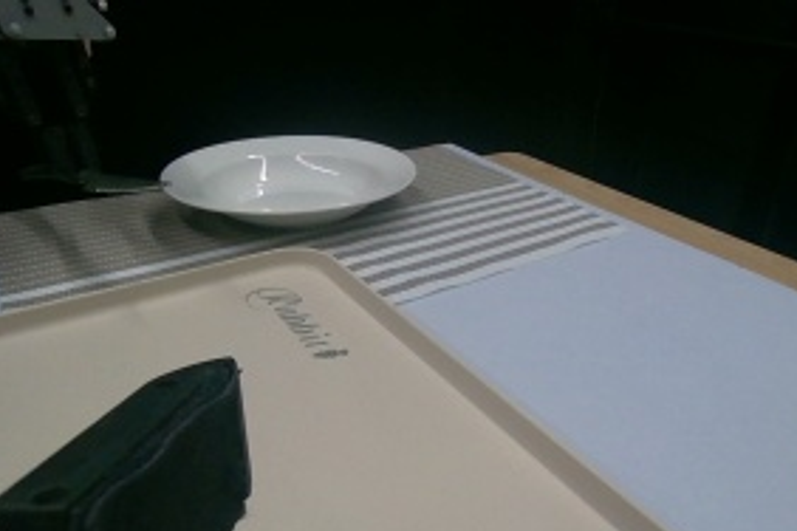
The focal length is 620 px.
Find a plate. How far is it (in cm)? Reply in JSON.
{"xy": [272, 179], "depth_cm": 57.4}
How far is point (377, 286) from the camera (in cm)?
43.1
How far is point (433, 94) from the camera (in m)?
1.01
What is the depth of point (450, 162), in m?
0.68
